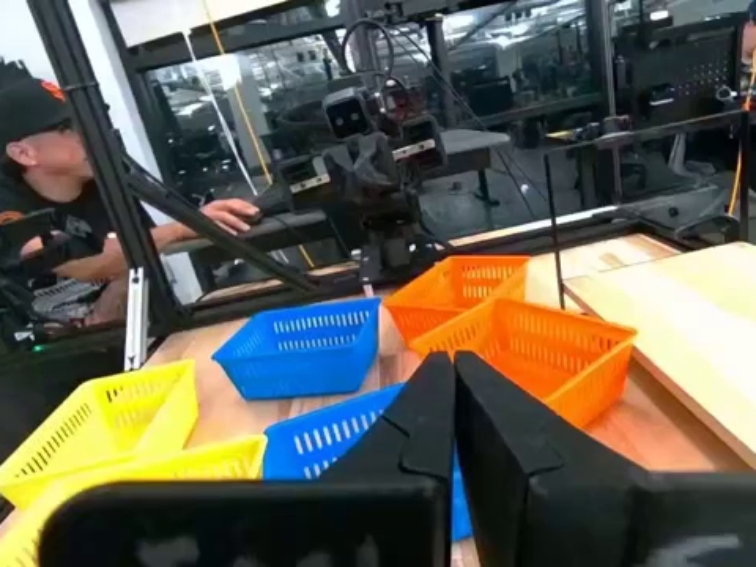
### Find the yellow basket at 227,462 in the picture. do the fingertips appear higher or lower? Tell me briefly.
The fingertips are higher in the picture.

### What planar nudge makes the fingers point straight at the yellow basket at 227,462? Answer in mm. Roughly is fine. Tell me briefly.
Roughly 139 mm left and 191 mm down.

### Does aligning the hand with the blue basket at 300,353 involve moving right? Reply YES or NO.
NO.

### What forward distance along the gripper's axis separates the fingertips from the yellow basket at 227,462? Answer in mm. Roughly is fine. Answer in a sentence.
The yellow basket at 227,462 is 200 mm ahead.

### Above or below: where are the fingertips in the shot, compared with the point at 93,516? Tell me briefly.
The fingertips appear above the point at 93,516 in the shot.

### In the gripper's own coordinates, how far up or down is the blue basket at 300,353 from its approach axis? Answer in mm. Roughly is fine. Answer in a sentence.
Move the gripper 173 mm down.

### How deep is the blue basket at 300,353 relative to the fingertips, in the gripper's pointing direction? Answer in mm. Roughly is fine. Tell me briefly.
332 mm from the fingertips.

